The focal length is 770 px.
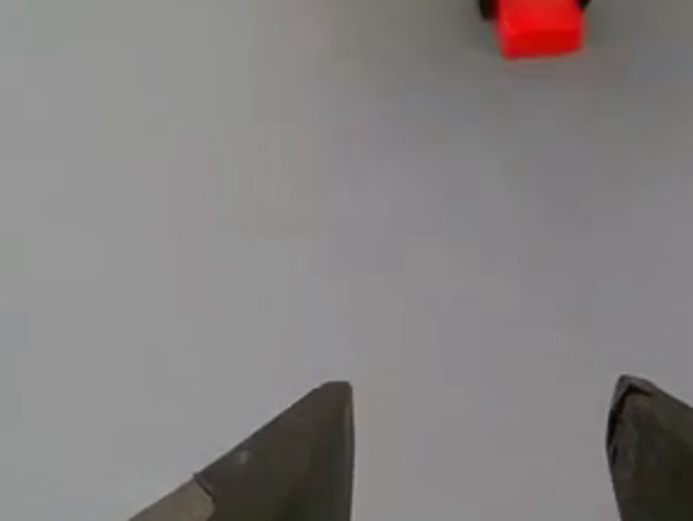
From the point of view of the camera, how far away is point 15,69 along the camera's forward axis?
318 mm

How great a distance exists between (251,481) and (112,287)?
203mm

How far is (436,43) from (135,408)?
178 millimetres

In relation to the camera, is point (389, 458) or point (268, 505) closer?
point (268, 505)

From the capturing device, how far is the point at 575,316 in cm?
24.4

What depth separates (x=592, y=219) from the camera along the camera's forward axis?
26.1cm

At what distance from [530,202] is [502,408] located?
77 millimetres

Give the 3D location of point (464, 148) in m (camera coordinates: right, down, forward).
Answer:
(0.044, -0.041, 0.280)

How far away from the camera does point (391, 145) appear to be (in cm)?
28.4

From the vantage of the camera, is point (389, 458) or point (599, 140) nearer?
point (389, 458)

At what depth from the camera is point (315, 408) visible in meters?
0.094

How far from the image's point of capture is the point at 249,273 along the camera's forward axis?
26.3 centimetres

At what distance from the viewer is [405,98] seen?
29.4 cm

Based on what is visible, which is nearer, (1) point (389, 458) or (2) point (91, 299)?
(1) point (389, 458)

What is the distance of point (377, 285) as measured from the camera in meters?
0.257

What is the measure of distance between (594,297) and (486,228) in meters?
0.044

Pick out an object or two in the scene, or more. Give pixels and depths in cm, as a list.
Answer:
- small red block (535, 3): 29.2 cm

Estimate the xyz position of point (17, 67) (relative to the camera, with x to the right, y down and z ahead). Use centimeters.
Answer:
(-13.0, -7.6, 31.8)
